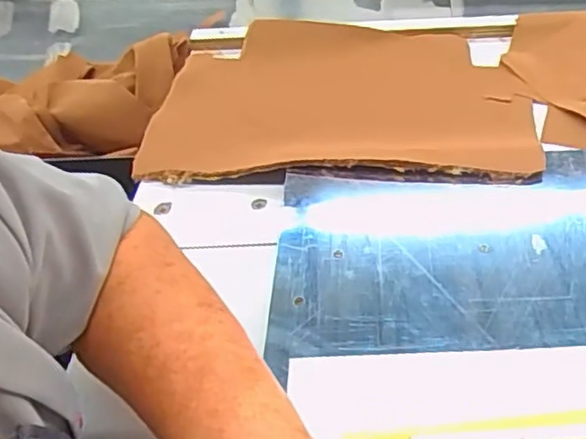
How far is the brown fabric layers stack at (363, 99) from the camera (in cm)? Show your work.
Endpoints: (134, 158), (544, 153)
Actual span ≈ 47.1 cm
Apparent span = √((544 - 134)² + (158 - 153)²) = 410 px
Focal length ≈ 590 px
Depth = focal length × actual span / apparent span = 590 × 47.1 / 410 = 67.8 cm
